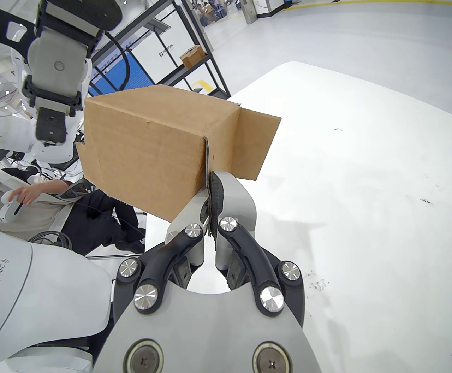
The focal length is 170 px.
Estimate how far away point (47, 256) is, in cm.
30.9
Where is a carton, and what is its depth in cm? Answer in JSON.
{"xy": [195, 53], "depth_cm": 110.5}
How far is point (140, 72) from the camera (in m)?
2.976
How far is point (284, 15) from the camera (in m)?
3.036
